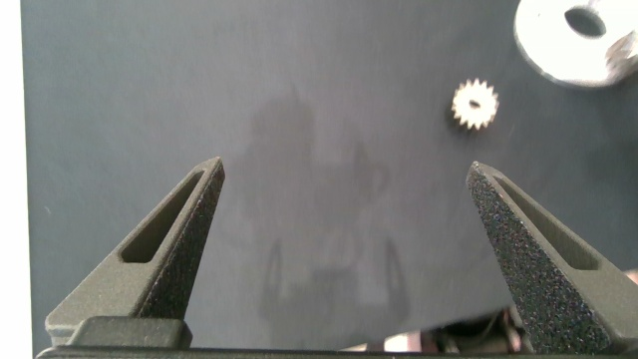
Compute the depth of pixel x=538, y=175 in camera coordinates.
Options: 64.4 centimetres | 15.5 centimetres | 31.6 centimetres
31.6 centimetres

Compute the depth of pixel x=262, y=312 in camera coordinates.
Options: 29.0 centimetres | 40.7 centimetres | 20.6 centimetres
29.0 centimetres

Compute the depth of pixel x=392, y=170 in camera coordinates.
Options: 20.6 centimetres | 49.1 centimetres | 31.8 centimetres | 13.4 centimetres
31.8 centimetres

Compute the depth of pixel x=45, y=170 in camera coordinates.
Options: 21.0 centimetres | 31.9 centimetres | 13.8 centimetres | 9.0 centimetres
31.9 centimetres

Compute the depth of pixel x=584, y=263 in camera coordinates.
Options: 8.2 centimetres | 17.6 centimetres
8.2 centimetres

Compute the depth of pixel x=166, y=336 in camera coordinates.
Options: 1.5 centimetres | 0.7 centimetres | 6.0 centimetres | 3.0 centimetres
6.0 centimetres

Looking at this photo, what's the depth of pixel x=32, y=308?
Options: 12.4 centimetres | 19.0 centimetres | 8.1 centimetres | 28.9 centimetres
28.9 centimetres

I'm wondering how far pixel x=32, y=308 is from pixel x=262, y=312.
Options: 47.1 centimetres | 13.8 centimetres | 20.8 centimetres | 31.3 centimetres
20.8 centimetres

